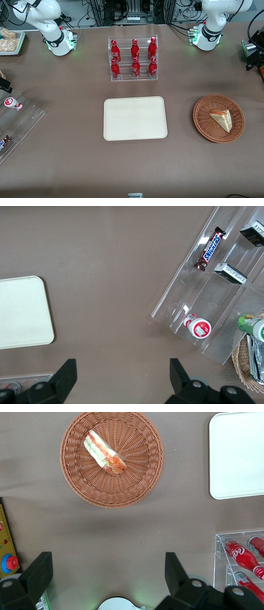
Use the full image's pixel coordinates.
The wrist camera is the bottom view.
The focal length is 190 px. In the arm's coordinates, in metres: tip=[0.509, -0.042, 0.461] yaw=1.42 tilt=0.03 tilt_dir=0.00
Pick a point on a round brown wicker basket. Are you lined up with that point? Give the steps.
Round brown wicker basket: at (135, 483)
Going straight down, the gripper lands at: (119, 483)
Gap right in the image ≈ 0.050 m
Gap up in the image ≈ -0.001 m
Image right, in the arm's axes = (cos(yaw), sin(yaw)) = (cos(1.42), sin(1.42)) = (0.150, 0.989)
Image up, in the arm's axes = (-sin(yaw), cos(yaw)) = (-0.989, 0.150)
Move = gap right × image right + gap up × image up = 0.050 × (0.150, 0.989) + (-0.001) × (-0.989, 0.150) = (0.008, 0.049) m
Goal = tip + move = (0.509, -0.042) + (0.008, 0.049) = (0.517, 0.007) m
Length of the move = √(0.008² + 0.049²) = 0.050 m
Lined up (within 0.02 m)? 0.050 ≥ 0.02, so no
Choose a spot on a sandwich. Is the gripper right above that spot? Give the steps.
Sandwich: at (104, 453)
Going straight down, the gripper lands at: (119, 483)
Gap right in the image ≈ -0.034 m
Gap up in the image ≈ 0.090 m
Image right, in the arm's axes = (cos(yaw), sin(yaw)) = (cos(1.42), sin(1.42)) = (0.150, 0.989)
Image up, in the arm's axes = (-sin(yaw), cos(yaw)) = (-0.989, 0.150)
Move = gap right × image right + gap up × image up = -0.034 × (0.150, 0.989) + 0.090 × (-0.989, 0.150) = (-0.094, -0.020) m
Goal = tip + move = (0.509, -0.042) + (-0.094, -0.020) = (0.415, -0.062) m
Length of the move = √((-0.094)² + (-0.020)²) = 0.096 m
Lined up (within 0.02 m)? 0.096 ≥ 0.02, so no
